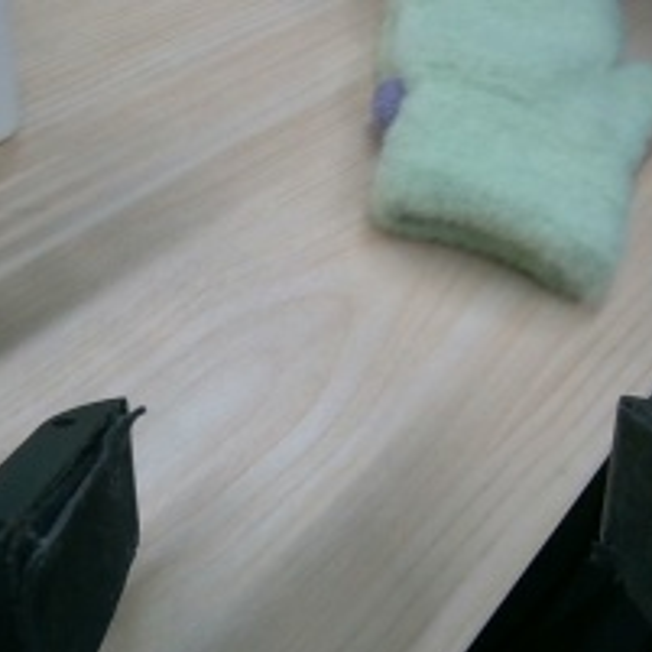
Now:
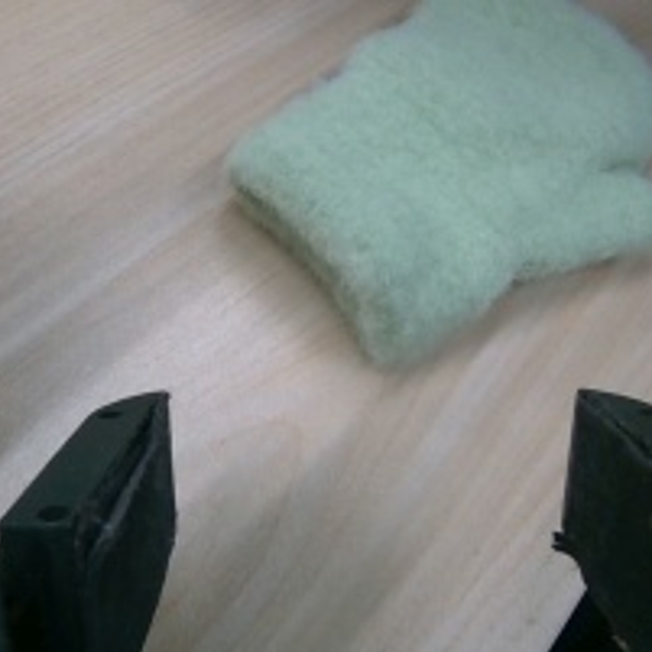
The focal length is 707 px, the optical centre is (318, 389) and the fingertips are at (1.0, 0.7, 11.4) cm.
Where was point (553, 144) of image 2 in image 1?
[584, 68]
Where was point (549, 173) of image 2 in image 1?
[594, 93]
